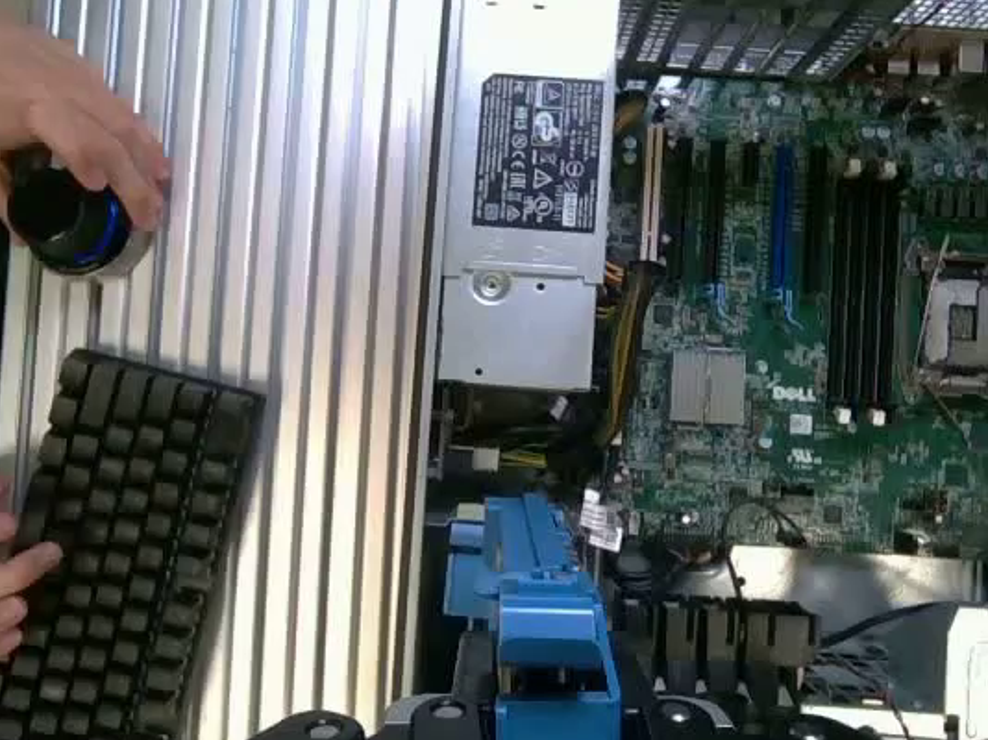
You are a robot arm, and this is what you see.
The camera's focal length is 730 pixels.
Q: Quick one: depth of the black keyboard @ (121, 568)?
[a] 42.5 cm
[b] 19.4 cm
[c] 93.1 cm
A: [a] 42.5 cm
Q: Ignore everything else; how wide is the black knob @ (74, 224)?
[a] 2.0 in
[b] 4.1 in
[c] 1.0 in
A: [a] 2.0 in
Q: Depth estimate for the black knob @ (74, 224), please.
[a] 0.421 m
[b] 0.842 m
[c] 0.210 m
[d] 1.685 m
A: [a] 0.421 m
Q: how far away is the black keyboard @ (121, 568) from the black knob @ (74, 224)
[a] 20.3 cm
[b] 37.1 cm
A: [a] 20.3 cm
